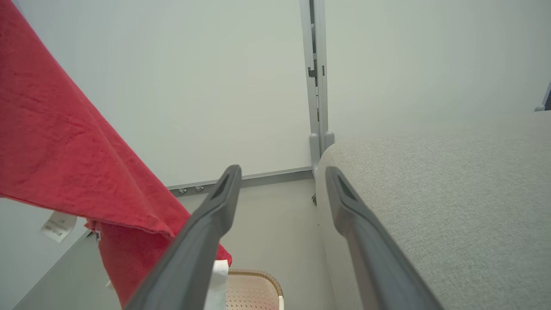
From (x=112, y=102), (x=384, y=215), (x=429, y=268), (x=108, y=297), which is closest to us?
(x=429, y=268)

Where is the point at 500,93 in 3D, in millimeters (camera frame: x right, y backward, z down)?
(925, -818, -254)

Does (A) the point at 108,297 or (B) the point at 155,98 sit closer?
(A) the point at 108,297

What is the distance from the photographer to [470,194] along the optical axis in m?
0.288

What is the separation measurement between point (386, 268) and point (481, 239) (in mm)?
274

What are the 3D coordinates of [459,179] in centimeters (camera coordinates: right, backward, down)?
(28.4, -31.7, 3.8)

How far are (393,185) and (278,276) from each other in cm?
44.3

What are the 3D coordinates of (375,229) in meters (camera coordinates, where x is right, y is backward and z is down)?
(0.035, -0.073, 0.026)

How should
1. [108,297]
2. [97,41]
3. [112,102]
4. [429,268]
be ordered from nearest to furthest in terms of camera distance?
[429,268] < [108,297] < [97,41] < [112,102]

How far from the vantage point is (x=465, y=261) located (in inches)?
8.59

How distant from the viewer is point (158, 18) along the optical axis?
2.316ft

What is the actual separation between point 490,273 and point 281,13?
0.813m

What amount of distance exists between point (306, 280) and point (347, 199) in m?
0.604

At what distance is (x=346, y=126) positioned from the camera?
885 millimetres

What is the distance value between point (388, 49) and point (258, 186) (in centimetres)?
78.0

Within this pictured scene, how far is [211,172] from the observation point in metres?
0.980

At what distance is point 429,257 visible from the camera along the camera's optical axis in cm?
23.5

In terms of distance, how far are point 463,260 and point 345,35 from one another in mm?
748

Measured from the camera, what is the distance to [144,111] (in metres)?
0.847

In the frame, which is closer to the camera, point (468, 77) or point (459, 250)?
point (459, 250)

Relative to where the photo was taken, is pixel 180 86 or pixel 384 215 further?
pixel 180 86

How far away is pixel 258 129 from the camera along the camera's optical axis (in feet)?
2.928

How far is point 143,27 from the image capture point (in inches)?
28.18
